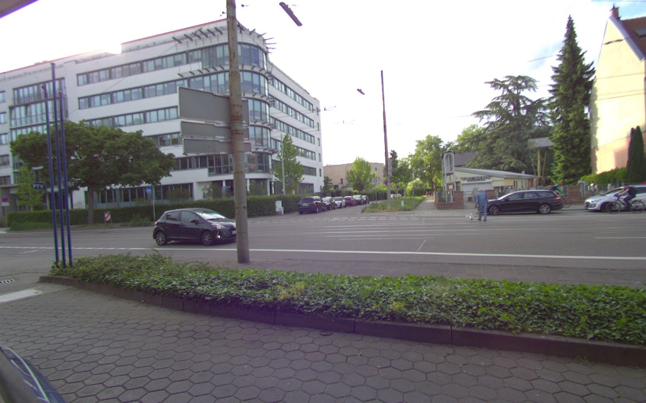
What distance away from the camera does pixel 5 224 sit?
4045 centimetres

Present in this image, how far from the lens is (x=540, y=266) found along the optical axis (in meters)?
7.48

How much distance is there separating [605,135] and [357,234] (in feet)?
107

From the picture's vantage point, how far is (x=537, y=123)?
73520 mm

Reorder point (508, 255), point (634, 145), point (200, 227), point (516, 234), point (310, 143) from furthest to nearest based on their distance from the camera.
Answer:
point (310, 143)
point (634, 145)
point (200, 227)
point (516, 234)
point (508, 255)

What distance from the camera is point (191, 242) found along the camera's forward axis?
14338mm

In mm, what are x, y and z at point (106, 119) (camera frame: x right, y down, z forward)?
(-28573, -10493, 45964)

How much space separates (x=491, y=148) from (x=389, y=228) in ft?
229

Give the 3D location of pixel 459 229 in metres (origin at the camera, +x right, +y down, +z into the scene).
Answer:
(5.77, 1.16, 15.12)

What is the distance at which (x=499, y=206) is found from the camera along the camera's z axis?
23.4m

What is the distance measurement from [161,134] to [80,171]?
1521cm

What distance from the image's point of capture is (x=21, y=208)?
49099 millimetres

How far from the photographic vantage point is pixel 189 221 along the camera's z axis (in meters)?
14.8

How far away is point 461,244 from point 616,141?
30.9 m

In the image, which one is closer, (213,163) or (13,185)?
(213,163)

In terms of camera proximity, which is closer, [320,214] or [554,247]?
[554,247]

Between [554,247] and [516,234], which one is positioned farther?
[516,234]

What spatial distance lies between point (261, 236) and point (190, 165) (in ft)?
115

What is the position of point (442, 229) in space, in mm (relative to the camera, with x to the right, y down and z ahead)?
(5234, 1191, 15659)

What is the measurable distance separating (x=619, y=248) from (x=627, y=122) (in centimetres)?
2827

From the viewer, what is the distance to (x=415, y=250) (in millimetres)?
10657

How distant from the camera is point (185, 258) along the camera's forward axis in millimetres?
11492

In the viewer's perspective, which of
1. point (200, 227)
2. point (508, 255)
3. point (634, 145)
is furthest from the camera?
point (634, 145)
